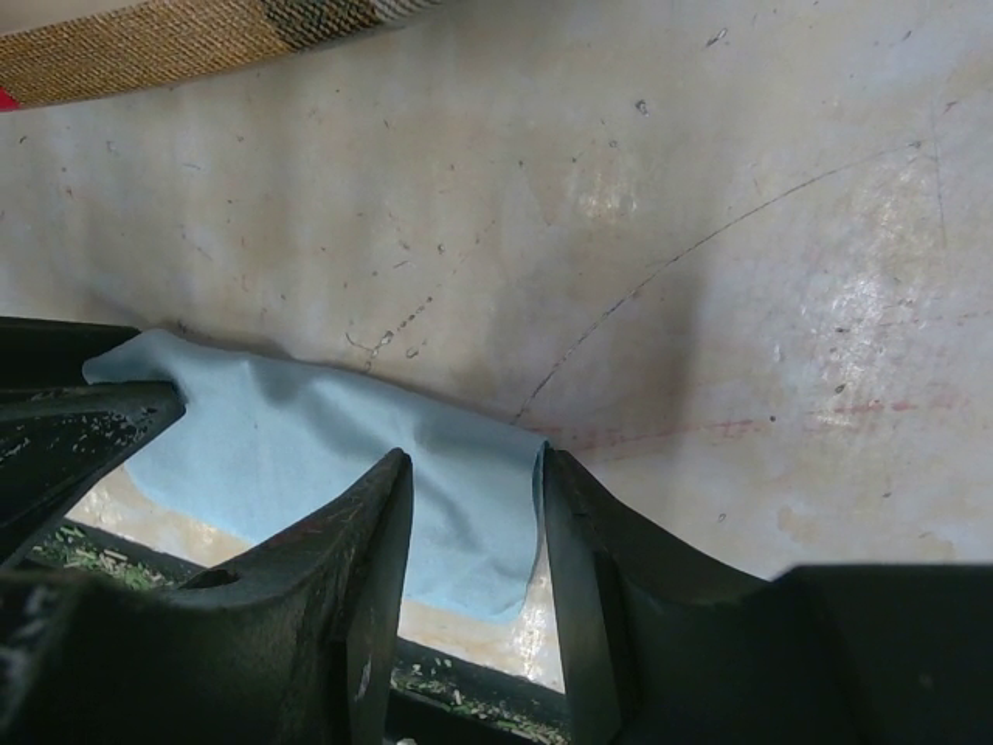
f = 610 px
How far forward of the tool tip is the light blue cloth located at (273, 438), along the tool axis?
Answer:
17mm
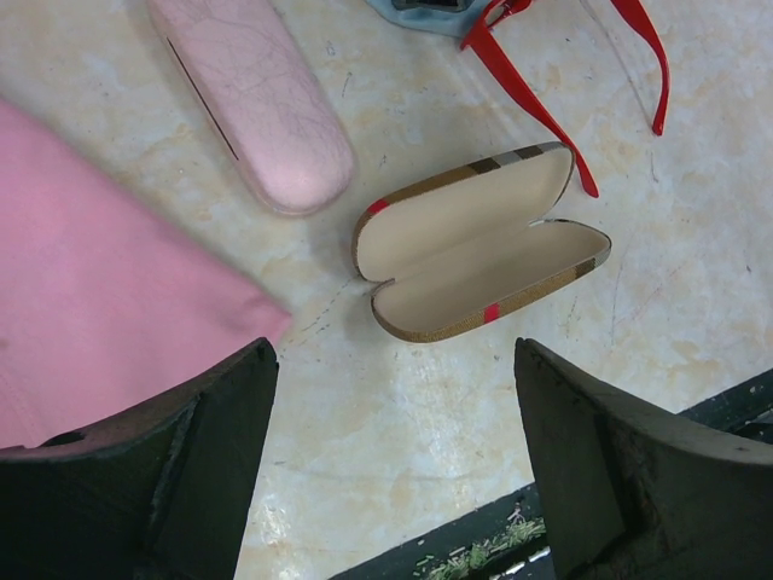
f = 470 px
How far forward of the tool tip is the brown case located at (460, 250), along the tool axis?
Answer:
142mm
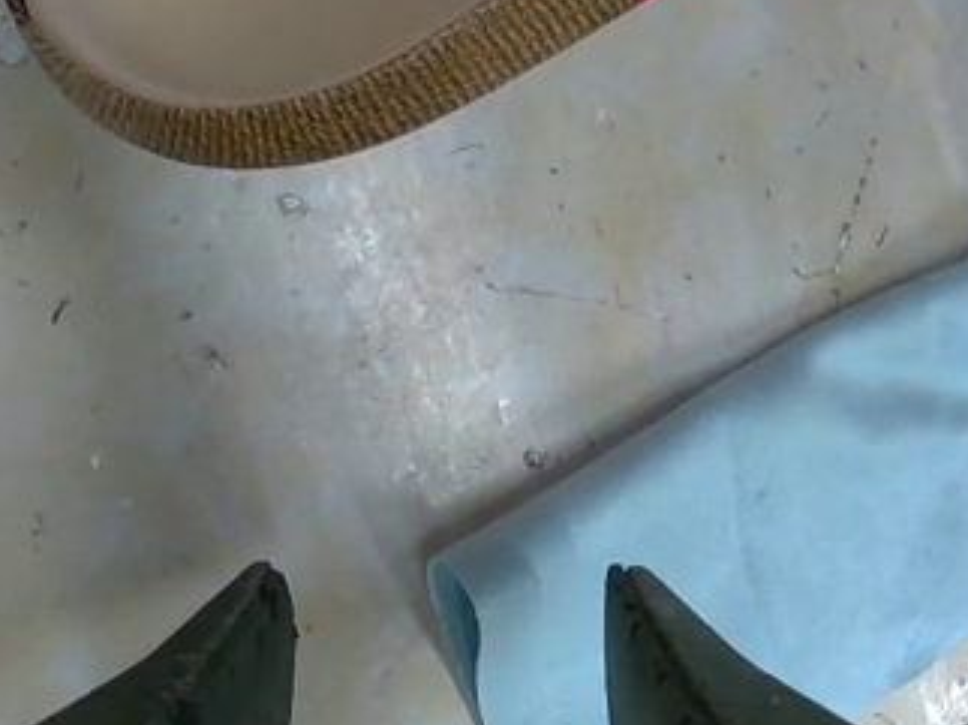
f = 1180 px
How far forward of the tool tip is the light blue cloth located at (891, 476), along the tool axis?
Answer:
44mm
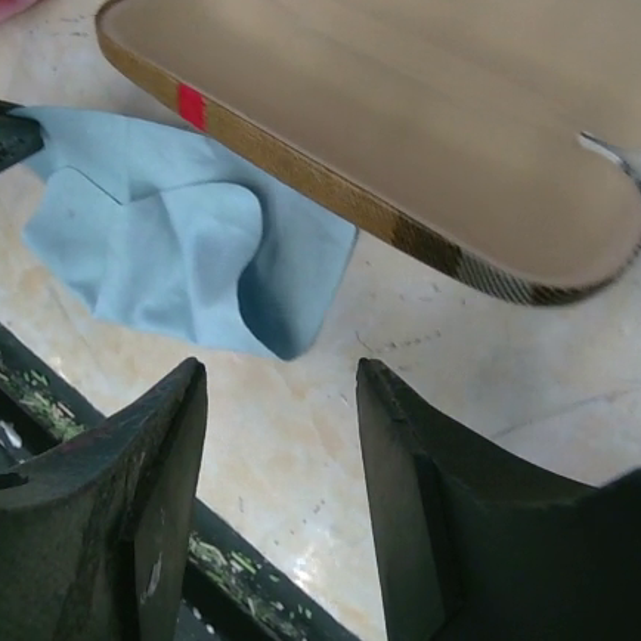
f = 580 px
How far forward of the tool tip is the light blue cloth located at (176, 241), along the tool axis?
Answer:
75mm
